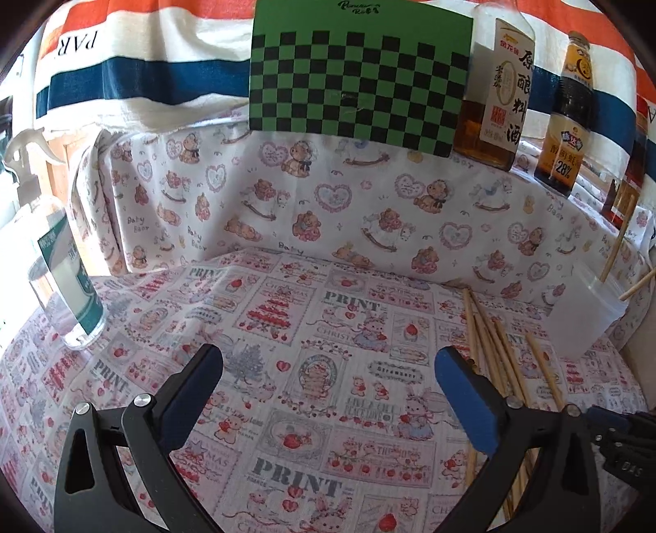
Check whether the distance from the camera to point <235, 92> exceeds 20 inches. no
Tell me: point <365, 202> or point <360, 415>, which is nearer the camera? point <360, 415>
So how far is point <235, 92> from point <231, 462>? 13.9 inches
